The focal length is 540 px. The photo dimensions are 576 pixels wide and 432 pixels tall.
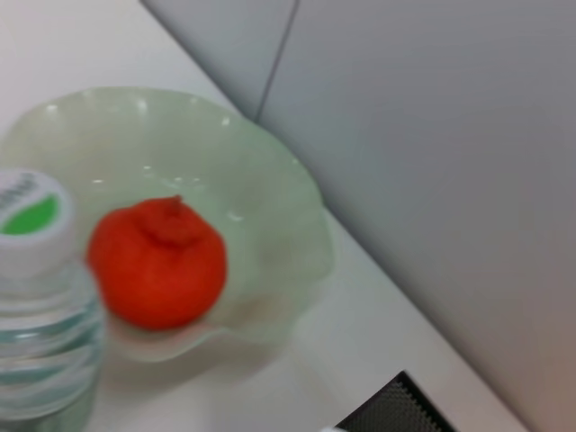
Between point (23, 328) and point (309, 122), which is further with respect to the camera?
point (309, 122)

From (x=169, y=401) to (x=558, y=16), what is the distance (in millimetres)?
310

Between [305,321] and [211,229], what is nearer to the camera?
[211,229]

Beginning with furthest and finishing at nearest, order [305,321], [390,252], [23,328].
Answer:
[390,252] > [305,321] > [23,328]

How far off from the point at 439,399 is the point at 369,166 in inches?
7.17

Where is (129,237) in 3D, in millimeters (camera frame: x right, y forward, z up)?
(-95, 316, -12)

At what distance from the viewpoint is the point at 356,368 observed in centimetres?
37.7

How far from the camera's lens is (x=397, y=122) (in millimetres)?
406

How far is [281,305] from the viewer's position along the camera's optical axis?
0.351 metres

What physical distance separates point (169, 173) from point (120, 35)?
0.627 ft

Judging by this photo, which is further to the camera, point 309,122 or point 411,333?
point 309,122

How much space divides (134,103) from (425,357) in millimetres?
281

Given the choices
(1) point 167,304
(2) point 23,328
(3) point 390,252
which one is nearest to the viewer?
(2) point 23,328

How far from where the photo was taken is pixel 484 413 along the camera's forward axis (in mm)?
389

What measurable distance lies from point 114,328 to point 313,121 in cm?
23.8

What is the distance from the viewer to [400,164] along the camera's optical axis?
1.368 ft

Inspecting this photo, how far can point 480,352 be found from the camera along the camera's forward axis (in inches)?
16.31

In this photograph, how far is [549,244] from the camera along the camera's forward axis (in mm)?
349

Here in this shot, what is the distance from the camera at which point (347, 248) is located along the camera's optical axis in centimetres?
44.7

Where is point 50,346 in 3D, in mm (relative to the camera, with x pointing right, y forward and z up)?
(-87, 197, -47)

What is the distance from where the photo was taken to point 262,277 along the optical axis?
0.383 m

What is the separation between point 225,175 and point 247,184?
2.0 centimetres

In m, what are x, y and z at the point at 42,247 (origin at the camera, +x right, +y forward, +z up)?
(-0.074, 0.162, -0.009)
